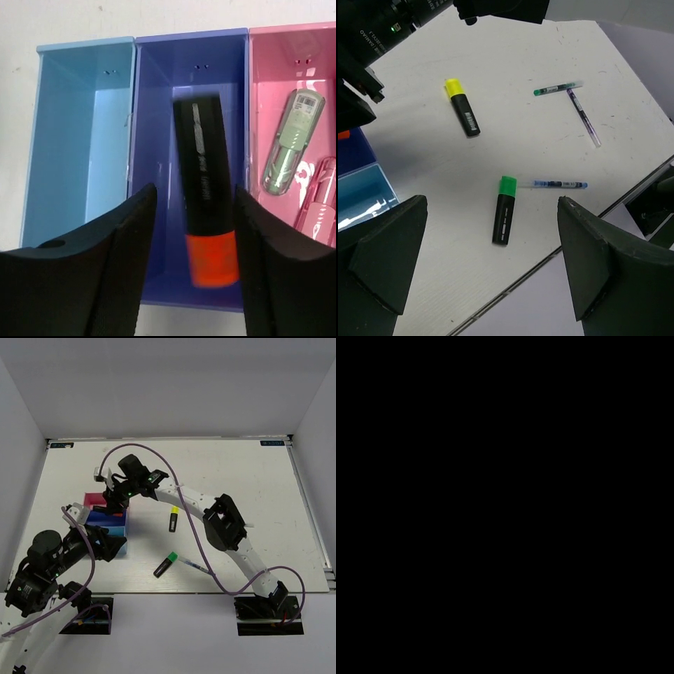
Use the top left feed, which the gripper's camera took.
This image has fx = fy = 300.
Query: How far is the light blue tray located at (76, 121) beyond where the jaws currently end, along the gripper axis? Reply in plain English.
Result: Only counting the approach direction, the light blue tray located at (76, 121) is forward of the fingertip plane by 10.0 centimeters.
Query: What lateral offset do the fingertips have to make up to be aligned with the light blue tray located at (76, 121)? Reply in plain English.
Result: The left/right gap between the gripper fingers and the light blue tray located at (76, 121) measures 10.5 centimeters left.
